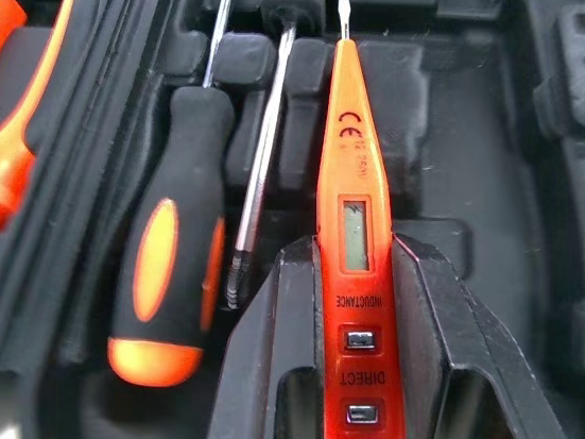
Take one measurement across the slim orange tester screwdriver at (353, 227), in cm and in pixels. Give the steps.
Actual size ≈ 1.6 cm
Opposite edges: (317, 228), (390, 226)
Size in pixels = sqrt((390 - 317)^2 + (228 - 226)^2) = 73 px
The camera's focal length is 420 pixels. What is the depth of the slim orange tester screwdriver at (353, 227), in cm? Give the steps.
Depth = focal length * actual size / size in pixels = 420 * 1.6 / 73 = 9.2 cm
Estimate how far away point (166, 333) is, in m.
0.098
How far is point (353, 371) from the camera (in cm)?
8.4
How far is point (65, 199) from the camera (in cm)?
10.9
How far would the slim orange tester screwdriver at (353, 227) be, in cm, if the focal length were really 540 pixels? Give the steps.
Depth = focal length * actual size / size in pixels = 540 * 1.6 / 73 = 11.8 cm
